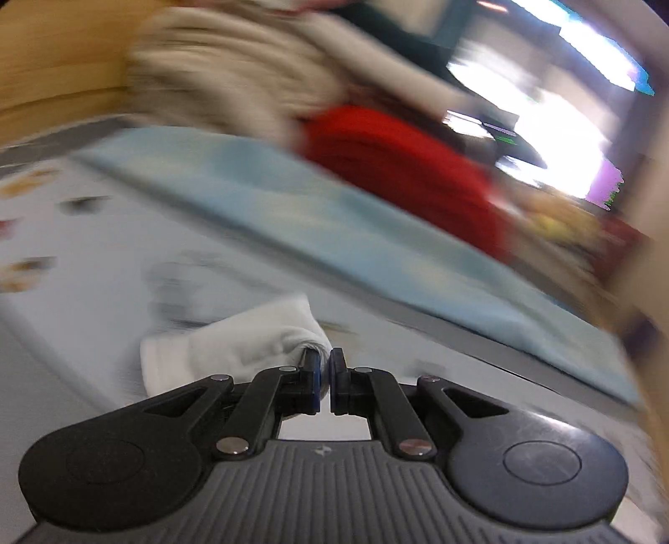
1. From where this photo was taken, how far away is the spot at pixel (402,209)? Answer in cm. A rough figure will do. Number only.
70
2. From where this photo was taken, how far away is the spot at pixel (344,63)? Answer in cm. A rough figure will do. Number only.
64
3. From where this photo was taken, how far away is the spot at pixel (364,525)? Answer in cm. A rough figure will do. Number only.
4
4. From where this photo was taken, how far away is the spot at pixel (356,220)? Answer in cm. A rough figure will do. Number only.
64
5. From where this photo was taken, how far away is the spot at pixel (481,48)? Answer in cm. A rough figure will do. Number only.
148
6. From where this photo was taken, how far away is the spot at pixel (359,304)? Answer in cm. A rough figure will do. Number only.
48
